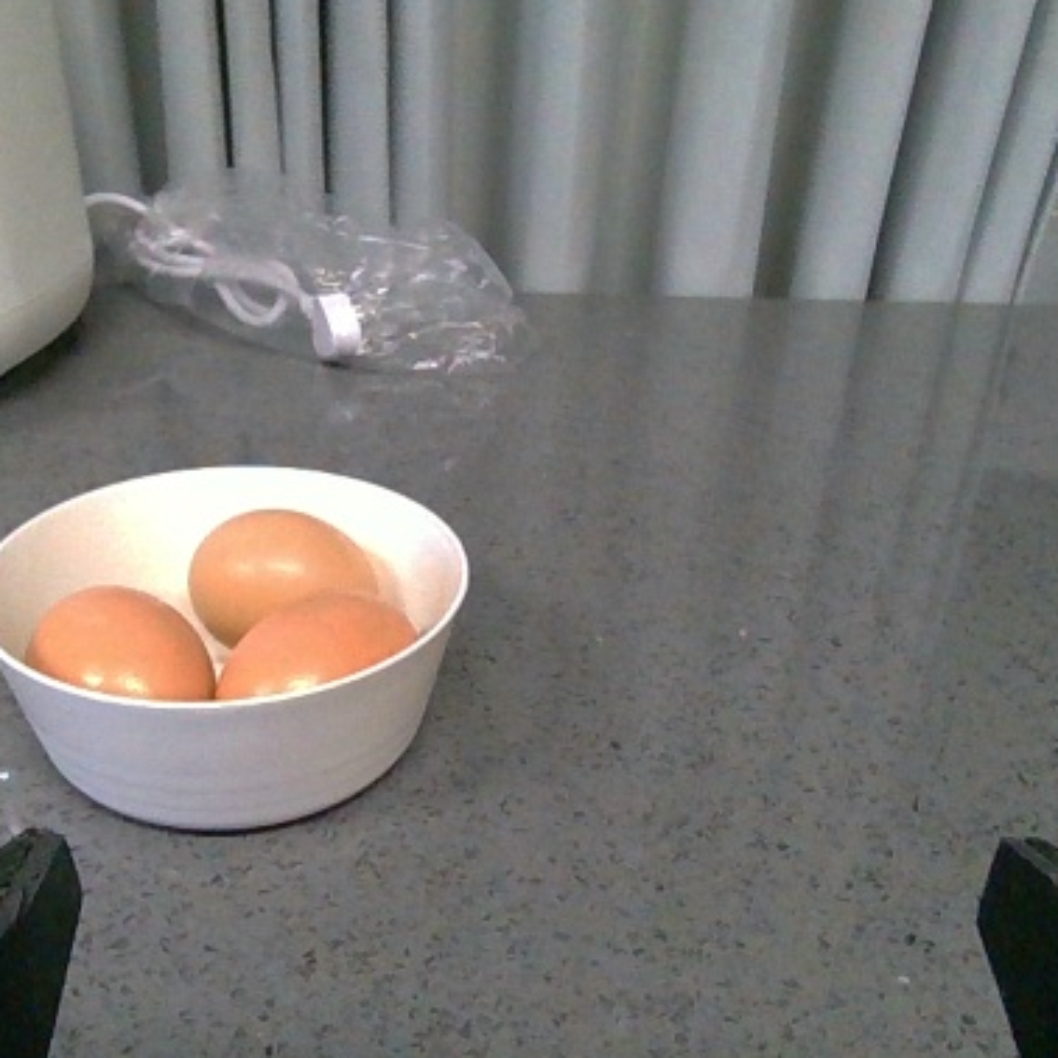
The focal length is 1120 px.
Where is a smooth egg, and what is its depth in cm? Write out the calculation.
Location: (116, 642)
Edges: (39, 621), (210, 663)
Size in pixels = √((210 - 39)² + (663 - 621)²) = 176 px
Physical size ≈ 4.2 cm
Depth = focal length × physical size / size in pixels = 1120 × 4.2 / 176 = 26.7 cm
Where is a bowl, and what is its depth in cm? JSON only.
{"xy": [278, 757], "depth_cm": 23.7}
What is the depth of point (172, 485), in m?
0.316
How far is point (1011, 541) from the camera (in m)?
0.401
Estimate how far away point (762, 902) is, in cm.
24.4
